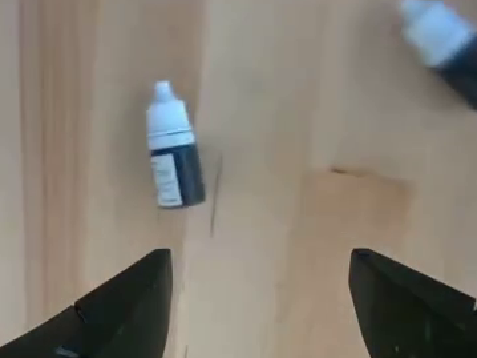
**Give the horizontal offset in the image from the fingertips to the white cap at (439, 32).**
Right: 61 mm

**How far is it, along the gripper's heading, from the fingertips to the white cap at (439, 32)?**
64 mm

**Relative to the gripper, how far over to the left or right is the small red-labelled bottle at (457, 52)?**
Right: 68 mm

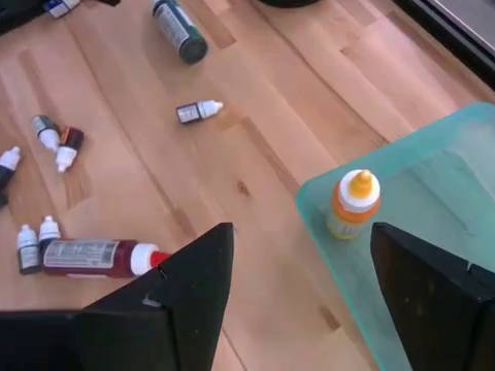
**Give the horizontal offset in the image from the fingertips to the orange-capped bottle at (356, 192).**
Right: 40 mm

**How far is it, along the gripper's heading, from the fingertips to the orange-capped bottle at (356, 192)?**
111 mm

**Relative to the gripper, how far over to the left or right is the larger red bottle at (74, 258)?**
Left: 190 mm

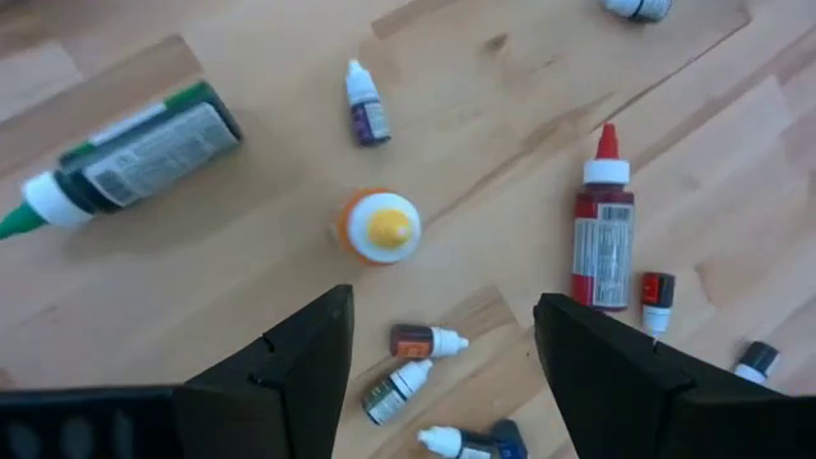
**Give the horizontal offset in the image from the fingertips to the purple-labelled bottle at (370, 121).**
Left: 33 mm

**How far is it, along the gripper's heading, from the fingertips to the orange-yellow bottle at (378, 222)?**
46 mm

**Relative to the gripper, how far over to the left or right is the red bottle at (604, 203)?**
Right: 108 mm

